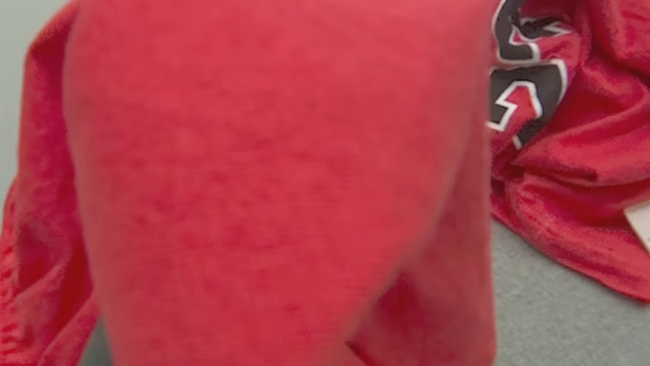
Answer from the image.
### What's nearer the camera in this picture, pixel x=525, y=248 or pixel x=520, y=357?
pixel x=520, y=357

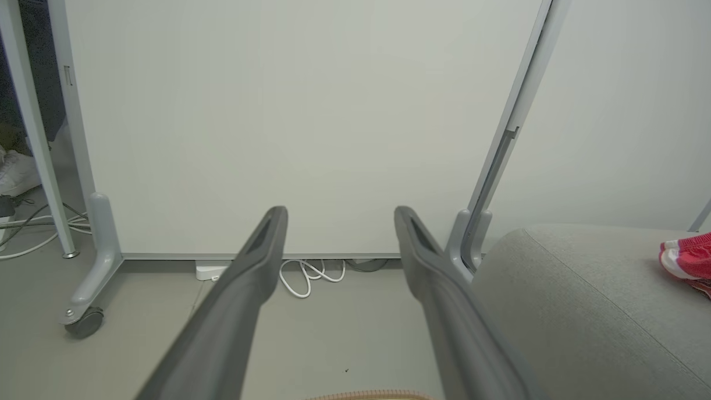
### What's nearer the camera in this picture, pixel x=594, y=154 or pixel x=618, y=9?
pixel x=618, y=9

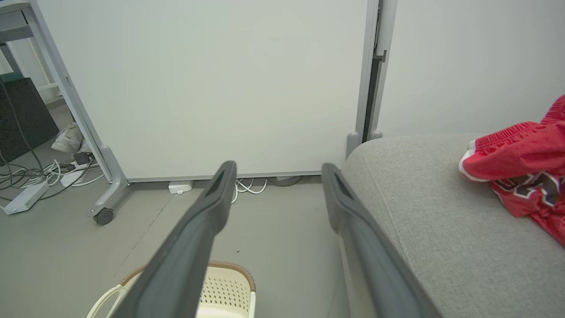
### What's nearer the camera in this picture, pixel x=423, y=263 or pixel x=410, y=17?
pixel x=423, y=263

